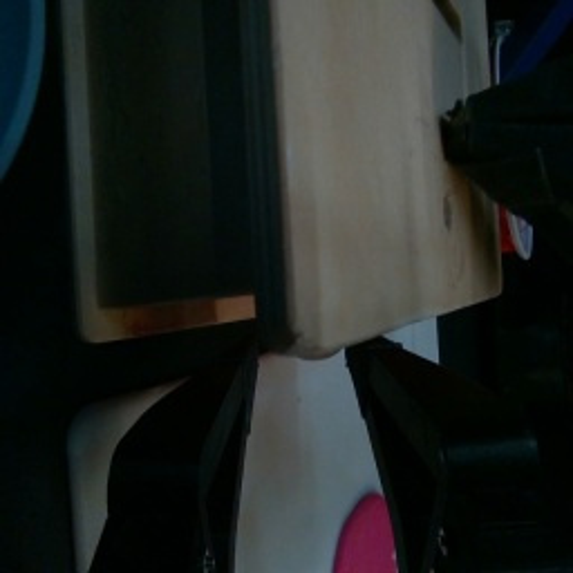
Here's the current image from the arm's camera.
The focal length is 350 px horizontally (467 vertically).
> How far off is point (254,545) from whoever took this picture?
Approximately 17.7 centimetres.
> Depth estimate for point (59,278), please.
Estimated at 13.0 centimetres.
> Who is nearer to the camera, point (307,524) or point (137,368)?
It looks like point (137,368) is nearer.
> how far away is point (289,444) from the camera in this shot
19.8 centimetres from the camera.
